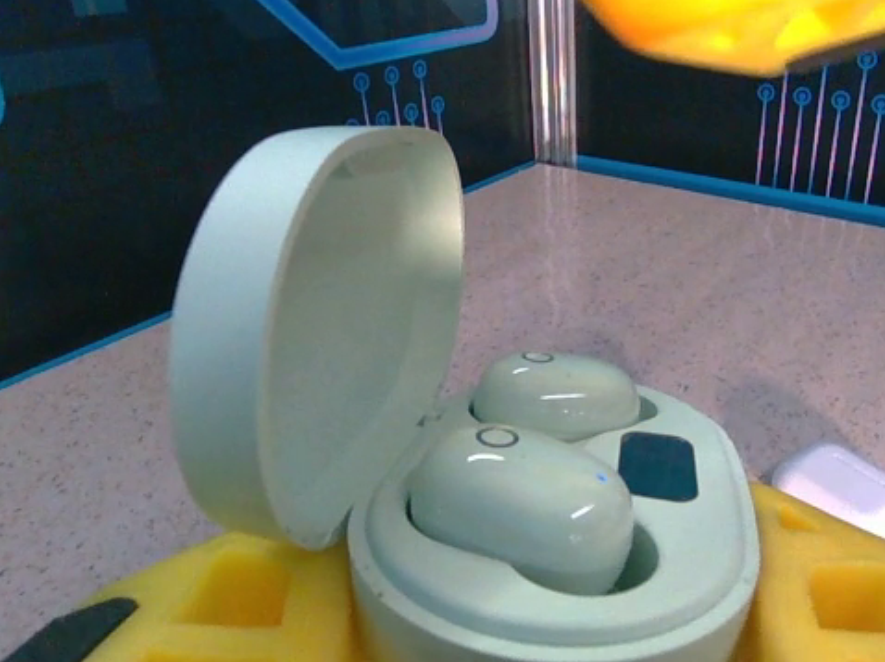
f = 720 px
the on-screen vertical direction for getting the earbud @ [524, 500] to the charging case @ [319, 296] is up
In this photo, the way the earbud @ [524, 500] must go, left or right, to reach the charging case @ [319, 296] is left.
